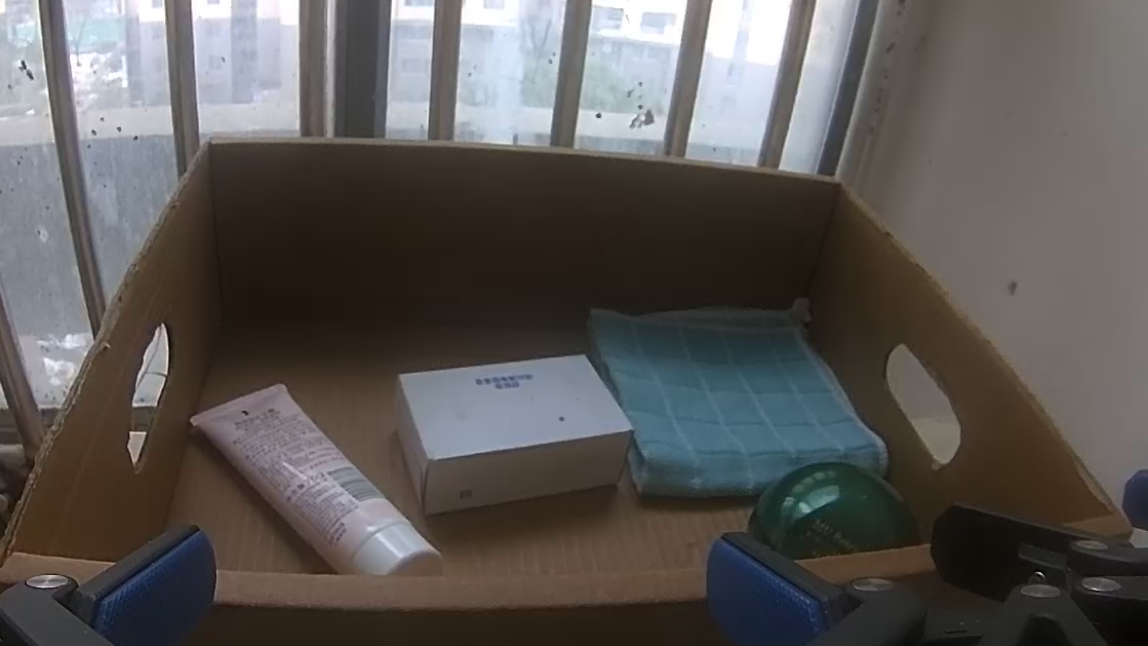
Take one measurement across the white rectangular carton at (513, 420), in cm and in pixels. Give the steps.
Physical size ≈ 6.8 cm
Edge pixels: (505, 361), (525, 499)
Apparent size = √((525 - 505)² + (499 - 361)²) = 139 px
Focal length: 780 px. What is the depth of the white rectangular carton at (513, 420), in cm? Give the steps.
Depth = focal length · physical size / apparent size = 780 · 6.8 / 139 = 38.2 cm
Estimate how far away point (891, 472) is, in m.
0.394
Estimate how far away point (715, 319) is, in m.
0.475
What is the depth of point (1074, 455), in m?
0.243
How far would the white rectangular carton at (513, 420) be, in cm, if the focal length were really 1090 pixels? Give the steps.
Depth = focal length · physical size / apparent size = 1090 · 6.8 / 139 = 53.3 cm
